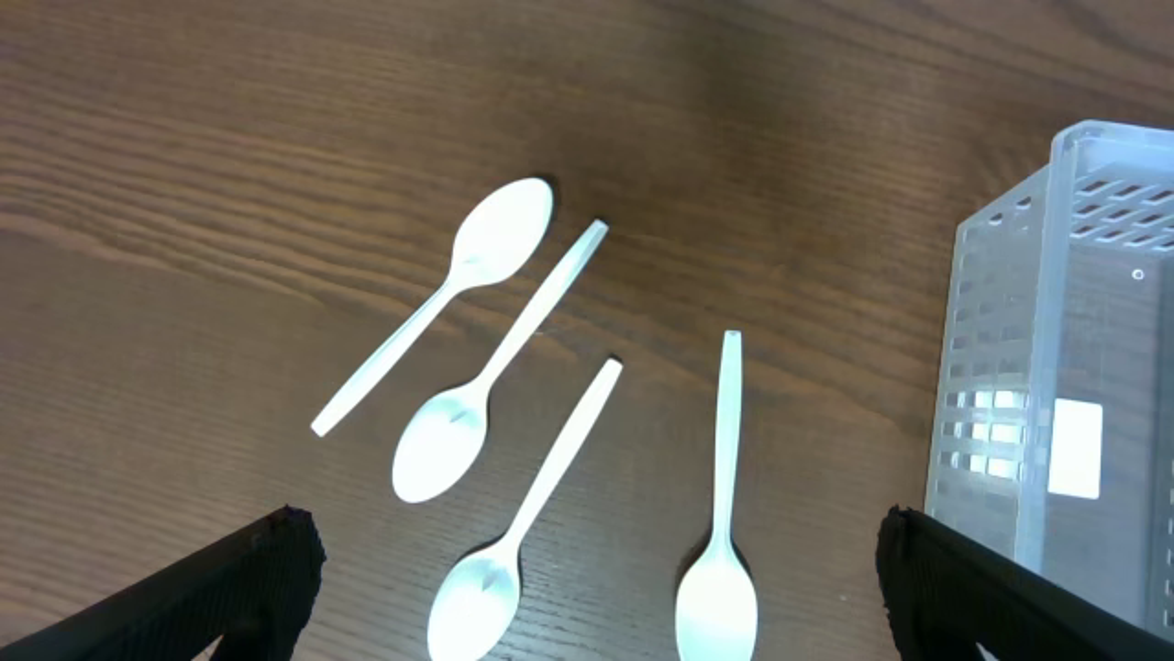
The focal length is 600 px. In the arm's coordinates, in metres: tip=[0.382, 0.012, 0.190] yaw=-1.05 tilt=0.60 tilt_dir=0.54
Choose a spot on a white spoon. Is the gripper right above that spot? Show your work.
White spoon: pixel (443, 439)
Going straight down, the gripper lands at: (593, 458)
Error right in the picture ≈ -0.075 m
Error up in the picture ≈ 0.008 m
Picture right, in the arm's axes = (cos(yaw), sin(yaw)) = (cos(-1.05), sin(-1.05)) = (0.498, -0.867)
Picture up, in the arm's axes = (-sin(yaw), cos(yaw)) = (0.867, 0.498)
Move = error right × picture right + error up × picture up = -0.075 × (0.498, -0.867) + 0.008 × (0.867, 0.498) = (-0.030, 0.069) m
New position = tip + move = (0.382, 0.012) + (-0.030, 0.069) = (0.352, 0.081) m
Distance to move = √((-0.030)² + 0.069²) = 0.075 m
Lined up (within 0.02 m)? 0.075 ≥ 0.02, so no
